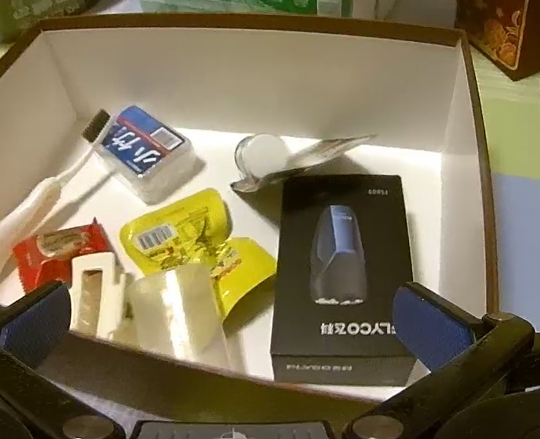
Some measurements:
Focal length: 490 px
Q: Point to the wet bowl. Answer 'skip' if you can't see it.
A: skip
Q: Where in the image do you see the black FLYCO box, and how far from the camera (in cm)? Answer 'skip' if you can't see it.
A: (344, 270), 27.3 centimetres
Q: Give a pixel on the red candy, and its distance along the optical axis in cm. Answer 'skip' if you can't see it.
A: (55, 248), 30.9 centimetres
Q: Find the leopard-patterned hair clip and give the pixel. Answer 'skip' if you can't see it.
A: skip
